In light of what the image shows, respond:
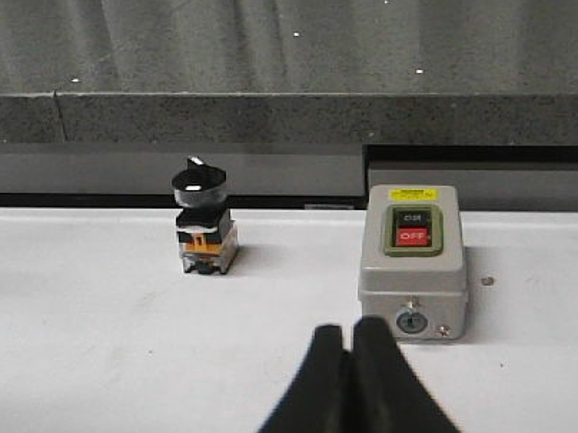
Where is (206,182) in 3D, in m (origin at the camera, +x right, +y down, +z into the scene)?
(-0.051, -0.022, 0.446)

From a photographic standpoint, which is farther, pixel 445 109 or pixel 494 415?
pixel 445 109

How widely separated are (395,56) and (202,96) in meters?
0.165

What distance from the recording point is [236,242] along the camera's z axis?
50.5 cm

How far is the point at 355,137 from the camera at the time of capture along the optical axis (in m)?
0.500

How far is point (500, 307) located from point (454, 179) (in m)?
0.130

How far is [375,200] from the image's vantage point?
1.449 feet

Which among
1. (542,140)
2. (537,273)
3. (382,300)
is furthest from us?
(542,140)

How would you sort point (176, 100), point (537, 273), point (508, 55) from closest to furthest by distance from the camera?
1. point (537, 273)
2. point (176, 100)
3. point (508, 55)

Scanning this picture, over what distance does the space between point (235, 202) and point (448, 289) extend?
0.230 meters

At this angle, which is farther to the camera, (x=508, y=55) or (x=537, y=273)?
(x=508, y=55)

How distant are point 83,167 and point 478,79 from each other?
12.12 inches

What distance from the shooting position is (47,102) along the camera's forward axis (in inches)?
20.59

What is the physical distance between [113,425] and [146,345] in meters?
0.061

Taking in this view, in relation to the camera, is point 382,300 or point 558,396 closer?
point 558,396

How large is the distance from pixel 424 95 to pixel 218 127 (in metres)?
0.150

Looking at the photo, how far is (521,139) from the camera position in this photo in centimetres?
47.7

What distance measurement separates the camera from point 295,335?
0.412m

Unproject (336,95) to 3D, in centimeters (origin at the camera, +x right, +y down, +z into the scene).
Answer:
(3.3, -8.5, 48.9)

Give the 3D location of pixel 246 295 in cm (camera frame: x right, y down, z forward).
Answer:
(-2.6, 4.9, 45.0)

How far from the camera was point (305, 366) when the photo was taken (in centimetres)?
9.7

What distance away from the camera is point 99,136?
0.532 meters

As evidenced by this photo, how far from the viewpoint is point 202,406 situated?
368mm
